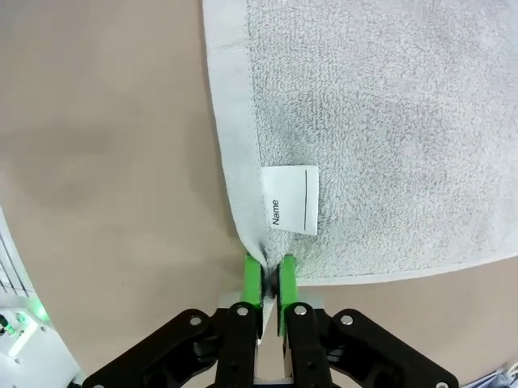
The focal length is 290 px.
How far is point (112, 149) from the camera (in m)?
0.128
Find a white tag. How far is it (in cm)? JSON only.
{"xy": [290, 185], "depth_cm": 13.9}
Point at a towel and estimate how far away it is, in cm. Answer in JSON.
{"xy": [391, 94], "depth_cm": 12.3}
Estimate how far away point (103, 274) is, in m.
0.158
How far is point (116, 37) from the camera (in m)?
0.107
